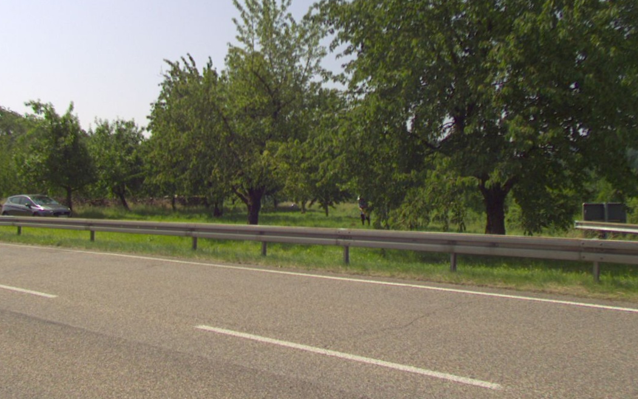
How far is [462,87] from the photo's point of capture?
1360 centimetres

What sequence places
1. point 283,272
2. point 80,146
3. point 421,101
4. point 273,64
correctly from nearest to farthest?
1. point 283,272
2. point 421,101
3. point 273,64
4. point 80,146

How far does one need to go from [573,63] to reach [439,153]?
456 cm

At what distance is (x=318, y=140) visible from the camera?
18.4 metres

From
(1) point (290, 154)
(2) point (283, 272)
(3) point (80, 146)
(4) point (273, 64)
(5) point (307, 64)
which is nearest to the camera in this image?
(2) point (283, 272)

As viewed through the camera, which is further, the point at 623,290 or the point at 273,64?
the point at 273,64

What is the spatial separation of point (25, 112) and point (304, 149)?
19.6 meters

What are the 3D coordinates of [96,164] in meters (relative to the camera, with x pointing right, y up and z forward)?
(-14.56, 2.20, 38.12)

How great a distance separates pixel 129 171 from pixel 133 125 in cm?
351

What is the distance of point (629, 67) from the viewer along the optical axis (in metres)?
12.3

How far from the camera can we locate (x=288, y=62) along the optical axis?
2169cm

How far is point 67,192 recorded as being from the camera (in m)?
34.6

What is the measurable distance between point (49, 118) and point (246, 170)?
19.2 m

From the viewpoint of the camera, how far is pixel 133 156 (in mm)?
39215

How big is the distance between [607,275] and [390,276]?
3.58 m

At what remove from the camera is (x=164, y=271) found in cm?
1093

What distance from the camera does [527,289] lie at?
9.05m

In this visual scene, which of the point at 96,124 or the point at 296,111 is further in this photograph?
the point at 96,124

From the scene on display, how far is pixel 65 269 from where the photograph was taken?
11.5 meters

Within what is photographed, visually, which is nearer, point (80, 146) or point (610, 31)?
point (610, 31)

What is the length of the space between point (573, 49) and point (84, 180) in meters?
26.5

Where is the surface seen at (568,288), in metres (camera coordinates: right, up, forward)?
(3.34, -1.16, 8.74)

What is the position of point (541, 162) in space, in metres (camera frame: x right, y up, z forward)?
(4.50, 0.75, 13.05)
